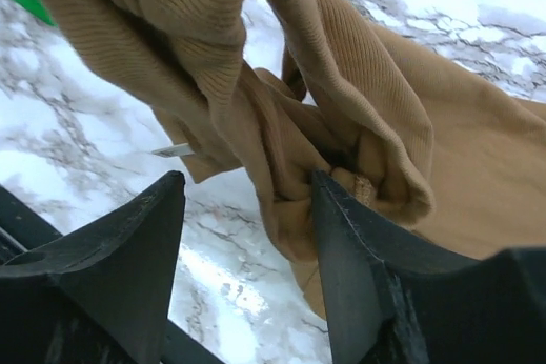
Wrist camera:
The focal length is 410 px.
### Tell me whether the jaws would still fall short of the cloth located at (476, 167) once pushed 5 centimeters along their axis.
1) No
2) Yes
2

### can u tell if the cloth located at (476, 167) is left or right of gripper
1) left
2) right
2

